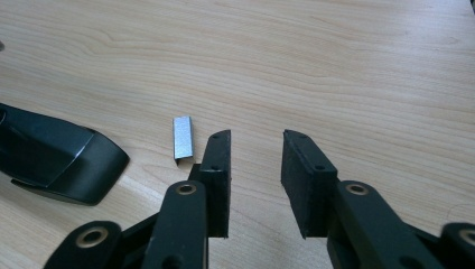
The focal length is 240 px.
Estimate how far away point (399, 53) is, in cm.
22.4
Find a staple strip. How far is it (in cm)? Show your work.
Position in the image: (183, 137)
Edges: (174, 138), (192, 137)
Size in pixels = √((192 − 174)² + (138 − 137)²) = 18 px
Real size ≈ 1.2 cm
Depth = focal length × real size ÷ size in pixels = 240 × 1.2 ÷ 18 = 16.0 cm
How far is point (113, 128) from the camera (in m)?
0.186
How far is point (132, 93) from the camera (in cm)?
20.8
